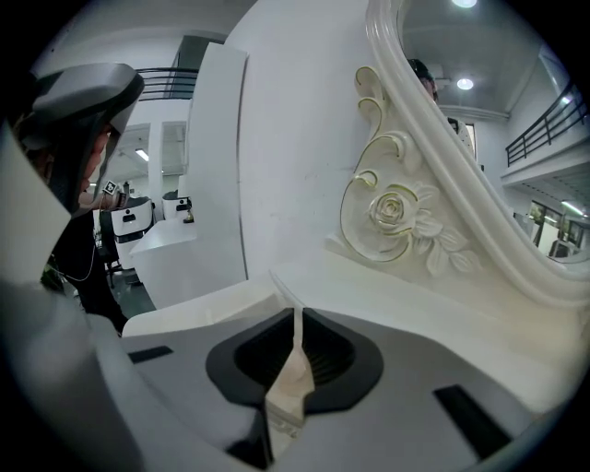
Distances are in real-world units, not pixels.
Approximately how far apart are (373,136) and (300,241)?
307mm

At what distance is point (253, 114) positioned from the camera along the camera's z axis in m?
0.47

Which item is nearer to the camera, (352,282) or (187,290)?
(352,282)

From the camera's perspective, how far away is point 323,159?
0.932ft

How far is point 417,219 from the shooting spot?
5.62 inches

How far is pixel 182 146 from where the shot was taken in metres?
2.40

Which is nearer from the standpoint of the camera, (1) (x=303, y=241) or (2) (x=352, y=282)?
(2) (x=352, y=282)

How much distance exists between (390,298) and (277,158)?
0.46 meters

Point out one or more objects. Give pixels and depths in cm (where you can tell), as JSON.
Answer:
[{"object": "thin cream panel", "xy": [288, 382]}, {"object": "rose scroll", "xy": [395, 218], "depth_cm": 15.2}]

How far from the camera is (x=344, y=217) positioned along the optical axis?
0.22 meters

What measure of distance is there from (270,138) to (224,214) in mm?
457

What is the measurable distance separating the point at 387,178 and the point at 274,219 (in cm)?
38.8

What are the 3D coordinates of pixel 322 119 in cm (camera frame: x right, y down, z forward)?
(5.5, -26.8, 25.6)

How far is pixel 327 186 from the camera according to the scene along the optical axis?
0.962ft

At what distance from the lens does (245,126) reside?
21.29 inches

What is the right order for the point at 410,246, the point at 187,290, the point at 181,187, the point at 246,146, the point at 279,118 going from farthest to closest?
the point at 181,187
the point at 187,290
the point at 246,146
the point at 279,118
the point at 410,246

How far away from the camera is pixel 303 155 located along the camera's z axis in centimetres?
32.4

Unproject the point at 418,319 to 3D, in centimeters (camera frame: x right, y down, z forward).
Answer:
(13.3, 8.9, 11.2)
